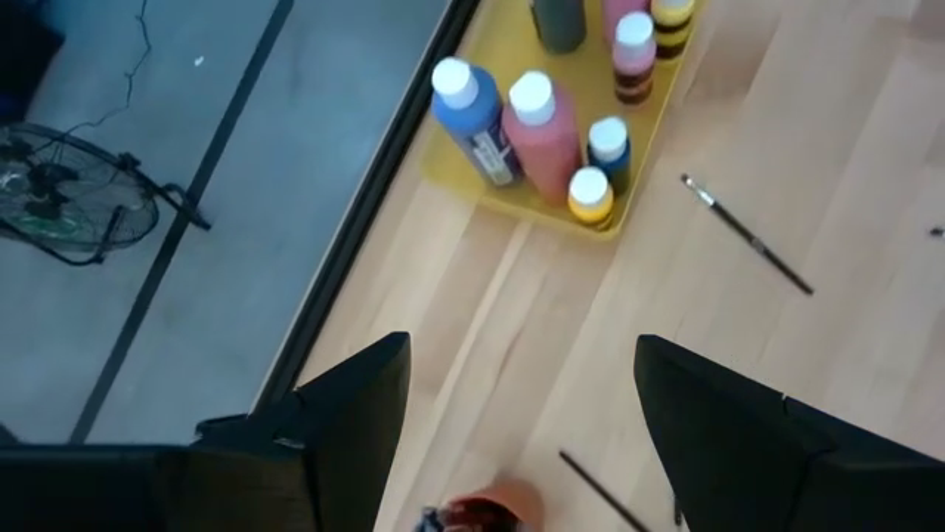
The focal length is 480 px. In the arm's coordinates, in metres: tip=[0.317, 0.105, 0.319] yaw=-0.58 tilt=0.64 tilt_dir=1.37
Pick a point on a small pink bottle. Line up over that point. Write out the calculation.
Small pink bottle: pixel (539, 117)
Where the gripper would land: (589, 379)
Gap right in the picture ≈ -0.015 m
Gap up in the picture ≈ 0.163 m
Picture right, in the arm's axes = (cos(yaw), sin(yaw)) = (cos(-0.58), sin(-0.58)) = (0.836, -0.548)
Picture up, in the arm's axes = (-sin(yaw), cos(yaw)) = (0.548, 0.836)
Move = gap right × picture right + gap up × picture up = -0.015 × (0.836, -0.548) + 0.163 × (0.548, 0.836) = (0.077, 0.144) m
Target = tip + move = (0.317, 0.105) + (0.077, 0.144) = (0.394, 0.249) m
Distance to move = √(0.077² + 0.144²) = 0.163 m
Already lined up (within 0.02 m)? 0.163 ≥ 0.02, so no
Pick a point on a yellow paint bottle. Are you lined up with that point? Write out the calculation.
Yellow paint bottle: pixel (588, 189)
Where the gripper would land: (589, 379)
Gap right in the picture ≈ 0.012 m
Gap up in the picture ≈ 0.132 m
Picture right, in the arm's axes = (cos(yaw), sin(yaw)) = (cos(-0.58), sin(-0.58)) = (0.836, -0.548)
Picture up, in the arm's axes = (-sin(yaw), cos(yaw)) = (0.548, 0.836)
Move = gap right × picture right + gap up × picture up = 0.012 × (0.836, -0.548) + 0.132 × (0.548, 0.836) = (0.082, 0.104) m
Target = tip + move = (0.317, 0.105) + (0.082, 0.104) = (0.399, 0.209) m
Distance to move = √(0.082² + 0.104²) = 0.132 m
Lined up (within 0.02 m)? 0.132 ≥ 0.02, so no
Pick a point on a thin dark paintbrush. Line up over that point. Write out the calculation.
Thin dark paintbrush: pixel (697, 189)
Where the gripper would land: (589, 379)
Gap right in the picture ≈ 0.103 m
Gap up in the picture ≈ 0.161 m
Picture right, in the arm's axes = (cos(yaw), sin(yaw)) = (cos(-0.58), sin(-0.58)) = (0.836, -0.548)
Picture up, in the arm's axes = (-sin(yaw), cos(yaw)) = (0.548, 0.836)
Move = gap right × picture right + gap up × picture up = 0.103 × (0.836, -0.548) + 0.161 × (0.548, 0.836) = (0.174, 0.078) m
Target = tip + move = (0.317, 0.105) + (0.174, 0.078) = (0.491, 0.183) m
Distance to move = √(0.174² + 0.078²) = 0.191 m
Already lined up (within 0.02 m)? 0.191 ≥ 0.02, so no
